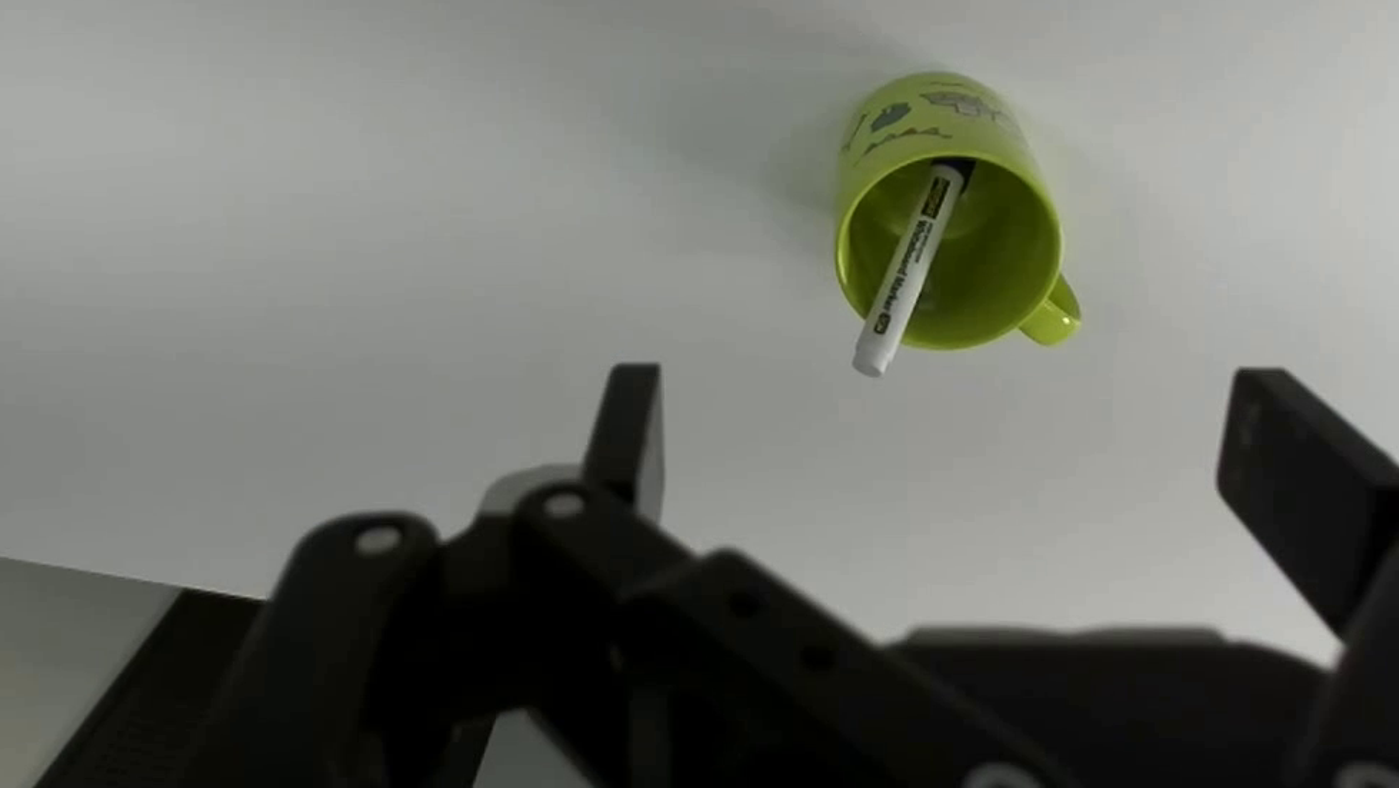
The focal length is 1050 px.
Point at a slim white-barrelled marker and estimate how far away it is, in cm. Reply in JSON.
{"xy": [890, 313], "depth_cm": 39.7}
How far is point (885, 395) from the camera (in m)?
0.539
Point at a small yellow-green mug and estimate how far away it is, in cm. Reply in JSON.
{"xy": [935, 117], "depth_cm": 40.2}
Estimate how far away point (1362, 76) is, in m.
0.444
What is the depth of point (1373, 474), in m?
0.126
